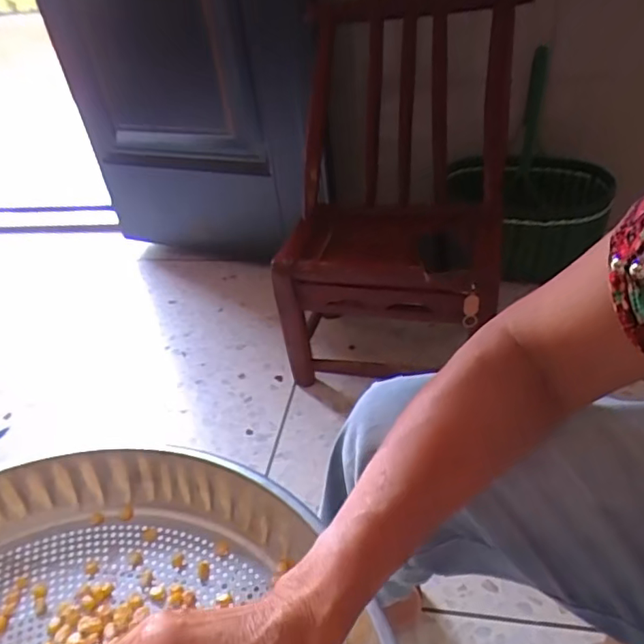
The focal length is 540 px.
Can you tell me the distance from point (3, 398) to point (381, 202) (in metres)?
0.926

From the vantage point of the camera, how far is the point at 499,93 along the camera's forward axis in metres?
0.891

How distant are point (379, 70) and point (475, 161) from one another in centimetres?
51.0

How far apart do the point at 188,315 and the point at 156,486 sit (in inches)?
36.31

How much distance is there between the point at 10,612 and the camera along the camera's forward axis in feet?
1.441

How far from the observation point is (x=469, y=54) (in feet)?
3.520

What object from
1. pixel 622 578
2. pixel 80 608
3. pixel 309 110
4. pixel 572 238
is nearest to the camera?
pixel 622 578

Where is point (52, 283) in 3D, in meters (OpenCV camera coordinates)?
(-0.806, -0.116, 1.629)

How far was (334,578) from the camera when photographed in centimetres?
27.7

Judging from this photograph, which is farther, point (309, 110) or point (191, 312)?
point (191, 312)

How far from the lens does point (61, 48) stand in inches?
52.53

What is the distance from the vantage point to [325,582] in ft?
0.907

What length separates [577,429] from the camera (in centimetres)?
39.7

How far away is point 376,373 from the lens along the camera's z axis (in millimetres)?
1058

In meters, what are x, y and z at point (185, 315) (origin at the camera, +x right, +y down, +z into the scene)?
(-0.347, -0.017, 1.375)

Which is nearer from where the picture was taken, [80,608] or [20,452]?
[80,608]

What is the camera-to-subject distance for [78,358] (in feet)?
4.370

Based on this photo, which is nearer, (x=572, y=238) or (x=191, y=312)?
(x=572, y=238)

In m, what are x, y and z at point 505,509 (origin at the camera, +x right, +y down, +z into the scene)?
(0.129, 0.132, 0.377)

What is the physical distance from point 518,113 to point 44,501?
114.2 centimetres

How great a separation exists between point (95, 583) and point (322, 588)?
268 millimetres

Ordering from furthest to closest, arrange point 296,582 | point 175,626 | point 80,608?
point 80,608 > point 296,582 > point 175,626

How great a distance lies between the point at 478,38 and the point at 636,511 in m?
1.004
